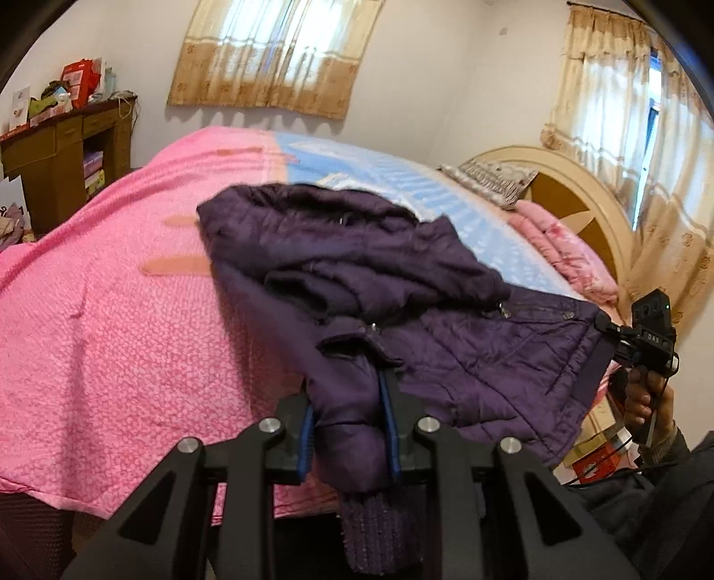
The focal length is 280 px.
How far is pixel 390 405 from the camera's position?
0.087m

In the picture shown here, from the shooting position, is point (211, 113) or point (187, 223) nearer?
point (187, 223)

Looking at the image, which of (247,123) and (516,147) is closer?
(516,147)

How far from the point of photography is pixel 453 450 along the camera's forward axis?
0.063m

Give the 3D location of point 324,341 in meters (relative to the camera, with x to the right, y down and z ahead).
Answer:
(-0.011, 0.016, 0.122)

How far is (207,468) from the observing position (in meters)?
0.061

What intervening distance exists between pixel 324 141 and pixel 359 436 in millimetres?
1480

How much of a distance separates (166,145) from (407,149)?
2.054 metres

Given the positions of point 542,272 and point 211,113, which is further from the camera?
point 211,113

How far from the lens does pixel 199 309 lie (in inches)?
9.32

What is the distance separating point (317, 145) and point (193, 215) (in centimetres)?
95.8

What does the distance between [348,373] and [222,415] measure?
0.418ft

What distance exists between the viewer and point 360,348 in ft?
0.398

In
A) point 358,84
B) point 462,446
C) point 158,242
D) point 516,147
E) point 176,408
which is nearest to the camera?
point 462,446

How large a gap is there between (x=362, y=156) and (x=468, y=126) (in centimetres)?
134.0

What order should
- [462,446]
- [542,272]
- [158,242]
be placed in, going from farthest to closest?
1. [542,272]
2. [158,242]
3. [462,446]

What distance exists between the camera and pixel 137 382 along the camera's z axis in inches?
6.71

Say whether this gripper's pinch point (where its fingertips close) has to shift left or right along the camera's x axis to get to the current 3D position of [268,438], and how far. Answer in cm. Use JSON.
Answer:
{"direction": "left", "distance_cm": 2.3}

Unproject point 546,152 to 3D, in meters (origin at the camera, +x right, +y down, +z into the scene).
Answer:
(1.192, -0.919, 1.169)

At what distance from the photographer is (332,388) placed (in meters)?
0.099

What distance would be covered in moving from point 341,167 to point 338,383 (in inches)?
35.96

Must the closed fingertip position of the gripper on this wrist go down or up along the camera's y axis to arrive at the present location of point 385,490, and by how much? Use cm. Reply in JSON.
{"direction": "down", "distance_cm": 3.4}

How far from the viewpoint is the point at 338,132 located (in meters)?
1.956

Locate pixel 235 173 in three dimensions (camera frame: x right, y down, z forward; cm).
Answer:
(-26.0, -29.9, 54.6)

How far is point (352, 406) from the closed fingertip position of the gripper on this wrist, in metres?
0.036

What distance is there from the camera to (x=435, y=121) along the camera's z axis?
202.1cm

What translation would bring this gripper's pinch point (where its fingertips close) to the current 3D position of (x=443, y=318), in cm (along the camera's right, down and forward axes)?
(7.4, -2.4, 7.9)
